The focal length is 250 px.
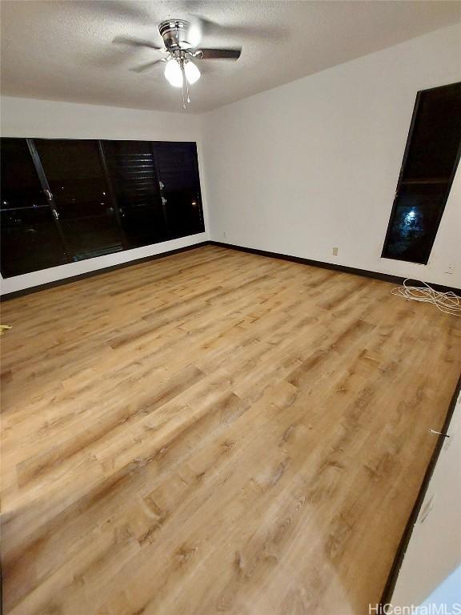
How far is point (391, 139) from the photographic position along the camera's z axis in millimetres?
2713

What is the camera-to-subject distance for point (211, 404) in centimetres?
169

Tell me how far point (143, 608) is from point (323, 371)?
152 centimetres

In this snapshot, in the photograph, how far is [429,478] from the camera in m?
1.19

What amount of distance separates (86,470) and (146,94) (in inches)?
162

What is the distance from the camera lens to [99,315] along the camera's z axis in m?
2.99

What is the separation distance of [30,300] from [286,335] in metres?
3.50

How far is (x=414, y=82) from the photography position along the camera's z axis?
2434 millimetres

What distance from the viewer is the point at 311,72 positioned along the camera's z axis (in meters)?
2.97

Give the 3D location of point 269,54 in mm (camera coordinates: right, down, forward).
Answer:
(368, -2393, 2408)

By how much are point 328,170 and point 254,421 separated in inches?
126

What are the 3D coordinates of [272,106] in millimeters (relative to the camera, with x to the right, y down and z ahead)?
(585, -2790, 3537)

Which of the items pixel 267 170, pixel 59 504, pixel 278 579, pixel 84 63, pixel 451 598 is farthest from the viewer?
pixel 267 170

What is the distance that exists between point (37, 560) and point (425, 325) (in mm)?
3011

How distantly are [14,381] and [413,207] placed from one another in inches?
166

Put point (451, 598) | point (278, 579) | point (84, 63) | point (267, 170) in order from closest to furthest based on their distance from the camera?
point (451, 598) → point (278, 579) → point (84, 63) → point (267, 170)

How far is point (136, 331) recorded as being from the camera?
2.61m

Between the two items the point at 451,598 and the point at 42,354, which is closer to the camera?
the point at 451,598

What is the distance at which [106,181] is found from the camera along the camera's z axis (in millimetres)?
4012

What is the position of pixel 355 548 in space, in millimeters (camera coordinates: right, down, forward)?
(499, 961, 1012)

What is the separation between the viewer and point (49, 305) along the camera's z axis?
334cm

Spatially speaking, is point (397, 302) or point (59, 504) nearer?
point (59, 504)

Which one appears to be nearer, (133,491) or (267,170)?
(133,491)
